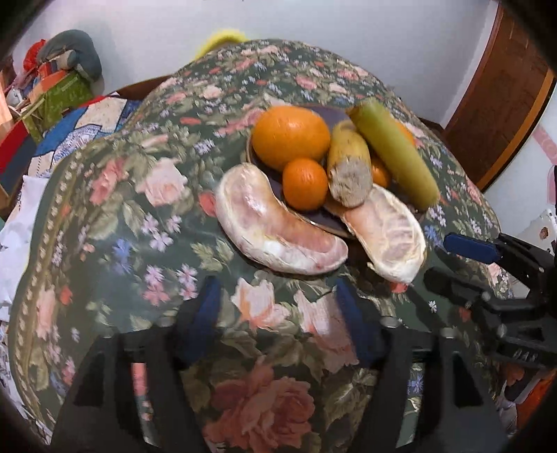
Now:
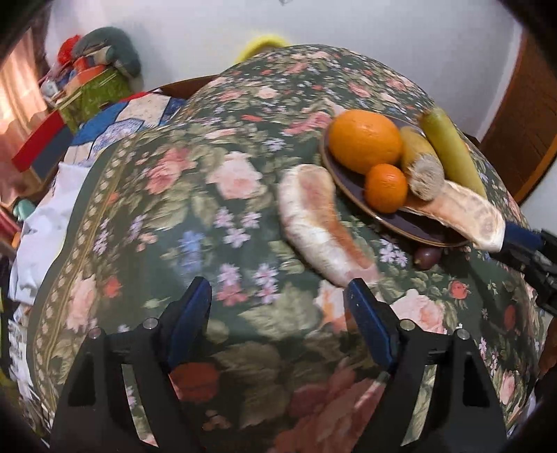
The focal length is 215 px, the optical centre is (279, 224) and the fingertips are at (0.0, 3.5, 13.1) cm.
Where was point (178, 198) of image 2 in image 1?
[112, 208]
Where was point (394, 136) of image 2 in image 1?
[323, 133]
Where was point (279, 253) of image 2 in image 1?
[200, 253]
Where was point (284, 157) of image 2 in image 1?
[210, 159]
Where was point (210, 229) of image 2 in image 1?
[138, 236]
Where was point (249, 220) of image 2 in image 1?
[171, 224]
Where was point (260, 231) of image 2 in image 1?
[182, 233]
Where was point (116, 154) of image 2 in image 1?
[69, 167]
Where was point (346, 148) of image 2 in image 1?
[269, 147]
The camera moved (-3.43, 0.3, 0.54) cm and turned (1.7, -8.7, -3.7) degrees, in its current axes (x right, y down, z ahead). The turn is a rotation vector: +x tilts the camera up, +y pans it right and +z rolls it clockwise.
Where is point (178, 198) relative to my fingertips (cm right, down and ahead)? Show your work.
In image 1: (112, 208)
Lens distortion: too large to triangulate
Estimated depth ≈ 14.0 cm
Right of the camera ≈ -7.2 cm
Down from the camera ≈ -1.9 cm
Offset = (right, down, depth) - fingertips = (-7.2, -1.9, 14.0) - (0.0, 3.5, 13.1) = (-7.2, -5.4, 0.9) cm
Between the fingers? no
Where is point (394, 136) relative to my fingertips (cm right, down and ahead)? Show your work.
In image 1: (323, 133)
Lens distortion: too large to triangulate
Estimated depth ≈ 14.5 cm
Right of the camera ≈ 9.4 cm
Down from the camera ≈ -7.2 cm
Offset = (right, down, depth) - fingertips = (9.4, -7.2, 14.5) - (0.0, 3.5, 13.1) = (9.4, -10.7, 1.4) cm
Between the fingers? no
